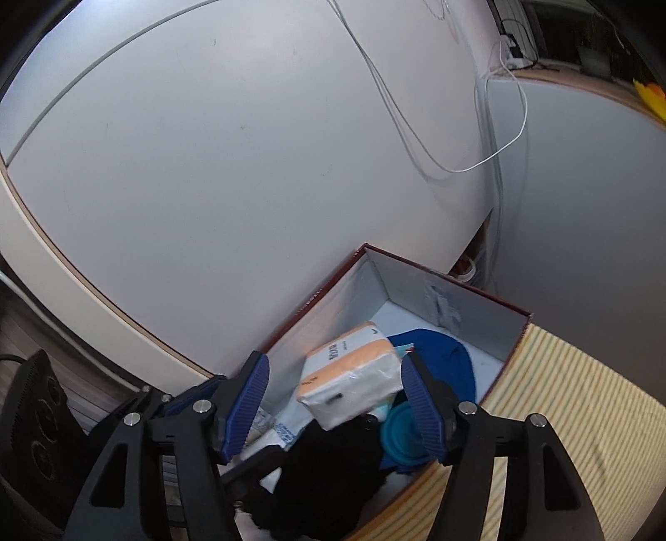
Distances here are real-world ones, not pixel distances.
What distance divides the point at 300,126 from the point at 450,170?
266 millimetres

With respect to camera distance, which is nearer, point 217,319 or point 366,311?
point 217,319

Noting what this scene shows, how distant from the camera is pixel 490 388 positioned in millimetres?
138

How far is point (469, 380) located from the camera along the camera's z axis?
218 millimetres

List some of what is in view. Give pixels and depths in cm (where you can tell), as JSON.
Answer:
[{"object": "blue garment", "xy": [433, 358], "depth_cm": 23.2}, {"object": "striped mat", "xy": [583, 395]}, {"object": "white wall panel", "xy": [250, 167], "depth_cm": 18.0}]

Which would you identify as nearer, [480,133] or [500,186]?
[480,133]

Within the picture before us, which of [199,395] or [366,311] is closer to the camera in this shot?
[199,395]

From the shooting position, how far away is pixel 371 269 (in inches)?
11.68

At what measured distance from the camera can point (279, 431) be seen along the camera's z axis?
0.238 m

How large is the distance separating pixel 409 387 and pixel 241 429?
0.223 ft

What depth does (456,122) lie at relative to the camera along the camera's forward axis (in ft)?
1.032

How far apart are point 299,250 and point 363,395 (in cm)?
14.3

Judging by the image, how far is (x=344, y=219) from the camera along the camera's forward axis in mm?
262

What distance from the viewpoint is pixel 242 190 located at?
0.606 ft

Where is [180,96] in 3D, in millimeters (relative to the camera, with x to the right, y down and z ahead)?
(-110, -137, 119)

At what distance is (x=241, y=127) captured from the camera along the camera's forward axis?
0.526ft

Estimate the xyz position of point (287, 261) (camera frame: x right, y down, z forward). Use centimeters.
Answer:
(-4.4, -2.6, 24.0)

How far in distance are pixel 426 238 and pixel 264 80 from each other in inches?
12.35
